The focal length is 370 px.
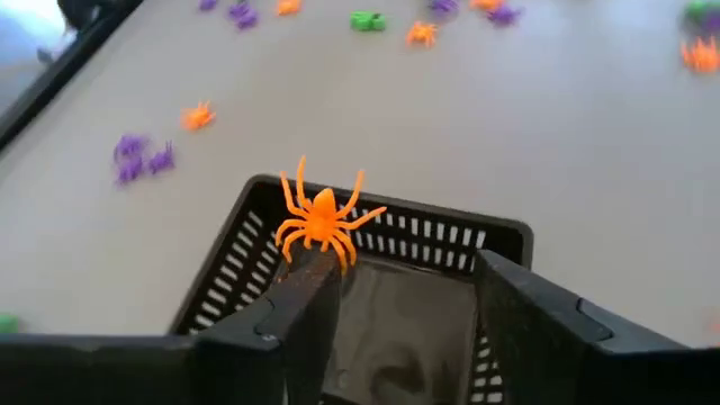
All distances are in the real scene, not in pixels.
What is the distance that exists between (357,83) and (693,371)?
320 millimetres

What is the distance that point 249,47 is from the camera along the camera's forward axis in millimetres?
381

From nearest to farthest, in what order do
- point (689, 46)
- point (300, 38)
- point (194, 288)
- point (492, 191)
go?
point (194, 288) < point (492, 191) < point (689, 46) < point (300, 38)

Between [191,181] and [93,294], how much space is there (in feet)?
0.347

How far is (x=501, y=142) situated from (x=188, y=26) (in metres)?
0.377

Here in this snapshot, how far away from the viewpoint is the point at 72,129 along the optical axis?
35.3cm

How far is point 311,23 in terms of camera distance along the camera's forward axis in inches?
15.27

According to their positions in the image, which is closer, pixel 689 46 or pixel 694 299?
pixel 694 299

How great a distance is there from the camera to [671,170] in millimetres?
241

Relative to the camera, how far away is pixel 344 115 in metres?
0.311

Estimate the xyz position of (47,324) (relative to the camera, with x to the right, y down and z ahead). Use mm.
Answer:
(-219, 82, 250)

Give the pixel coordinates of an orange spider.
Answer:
(323, 221)

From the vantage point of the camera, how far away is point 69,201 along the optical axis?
0.305 metres

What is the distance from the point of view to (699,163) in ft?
0.789

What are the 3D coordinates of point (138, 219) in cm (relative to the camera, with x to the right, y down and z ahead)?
(-17.7, 1.0, 28.5)

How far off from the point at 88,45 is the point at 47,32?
100 mm

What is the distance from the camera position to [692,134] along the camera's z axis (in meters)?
0.252

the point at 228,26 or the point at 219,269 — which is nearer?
the point at 219,269
